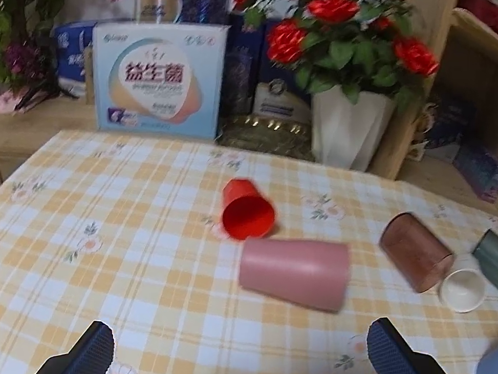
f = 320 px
Operator: Tell me if the pink cup at [307, 273] is wider than 0.03 meters.
A. Yes
B. No
Robot: A.
Operator: What depth does the camera see the pink cup at [307, 273] at?
A. 0.571 meters
B. 0.407 meters
C. 0.291 meters
Robot: C.
Operator: Give me the longest visible dimension of the pink cup at [307, 273].
A. 0.203 meters
B. 0.106 meters
C. 0.055 meters
D. 0.391 meters
Robot: B.
Operator: I want to know how far the red cup at [247, 215] is from the camera.
A. 0.188 meters
B. 0.042 meters
C. 0.089 meters
D. 0.397 meters
Robot: D.
